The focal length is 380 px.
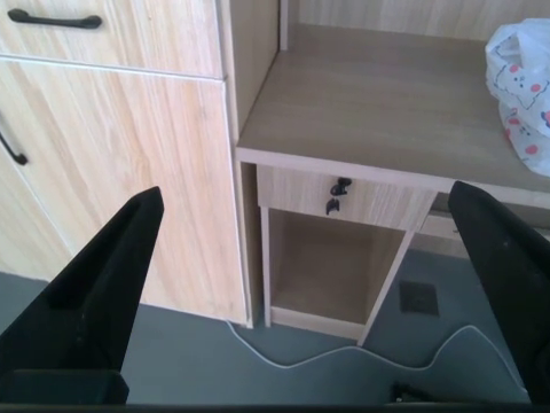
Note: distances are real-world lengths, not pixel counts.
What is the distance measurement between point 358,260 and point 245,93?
694mm

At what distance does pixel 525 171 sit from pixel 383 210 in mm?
215

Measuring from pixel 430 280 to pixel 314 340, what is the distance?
0.419 m

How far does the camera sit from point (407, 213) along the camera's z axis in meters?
0.631

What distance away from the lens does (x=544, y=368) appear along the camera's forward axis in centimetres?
8.4

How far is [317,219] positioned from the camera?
1204mm

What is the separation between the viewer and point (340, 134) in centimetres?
60.9

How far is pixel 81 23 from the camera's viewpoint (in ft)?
1.544

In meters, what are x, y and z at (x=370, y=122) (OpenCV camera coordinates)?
(0.162, -0.141, 0.630)

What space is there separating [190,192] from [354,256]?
0.623 m

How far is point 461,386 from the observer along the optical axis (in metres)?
0.997

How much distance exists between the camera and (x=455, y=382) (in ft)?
3.290

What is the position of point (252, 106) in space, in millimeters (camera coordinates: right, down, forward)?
(-38, -175, 654)

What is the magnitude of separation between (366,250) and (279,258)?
294mm

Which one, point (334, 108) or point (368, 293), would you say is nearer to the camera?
point (334, 108)

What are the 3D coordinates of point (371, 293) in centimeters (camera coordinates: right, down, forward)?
(24.9, 22.3, 94.8)

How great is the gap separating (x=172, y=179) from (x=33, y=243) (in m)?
0.586

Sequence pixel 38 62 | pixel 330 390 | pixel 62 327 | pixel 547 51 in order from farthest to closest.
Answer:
pixel 330 390
pixel 547 51
pixel 38 62
pixel 62 327

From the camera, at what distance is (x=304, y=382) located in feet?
3.331

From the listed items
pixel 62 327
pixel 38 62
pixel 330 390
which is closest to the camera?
pixel 62 327

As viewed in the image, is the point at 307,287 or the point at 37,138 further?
the point at 307,287

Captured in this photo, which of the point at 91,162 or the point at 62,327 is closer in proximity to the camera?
the point at 62,327

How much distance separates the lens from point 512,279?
0.097 metres
